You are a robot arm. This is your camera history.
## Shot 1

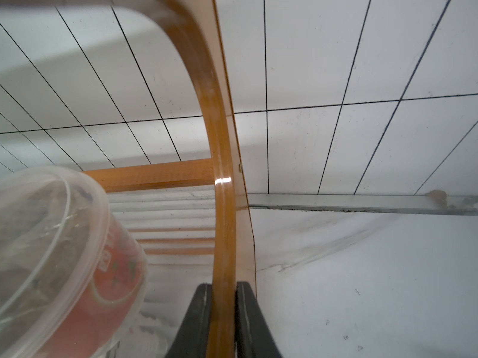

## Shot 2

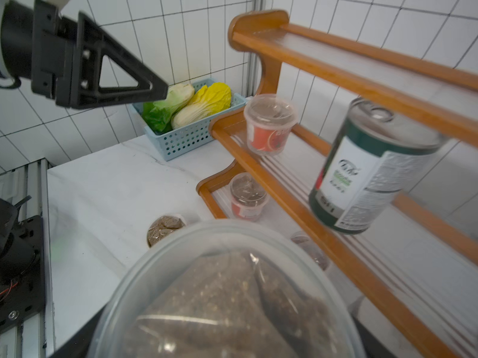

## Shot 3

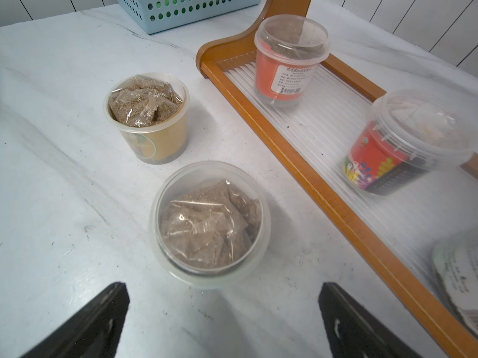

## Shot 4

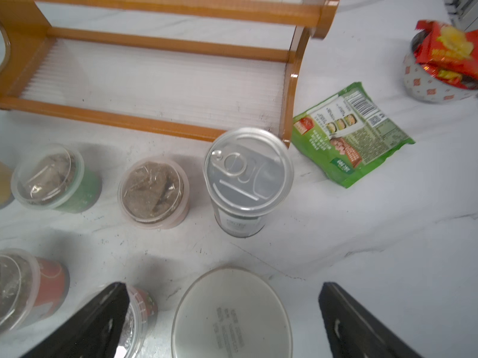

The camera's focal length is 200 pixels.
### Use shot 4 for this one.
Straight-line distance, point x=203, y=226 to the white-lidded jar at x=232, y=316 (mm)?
138

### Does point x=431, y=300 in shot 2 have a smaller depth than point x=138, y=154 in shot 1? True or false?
True.

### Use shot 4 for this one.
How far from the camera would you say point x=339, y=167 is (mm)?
285

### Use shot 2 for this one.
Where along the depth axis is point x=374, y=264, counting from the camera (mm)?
228

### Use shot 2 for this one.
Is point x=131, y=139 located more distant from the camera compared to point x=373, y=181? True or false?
True.

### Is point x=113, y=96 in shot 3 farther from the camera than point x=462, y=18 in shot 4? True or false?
False.

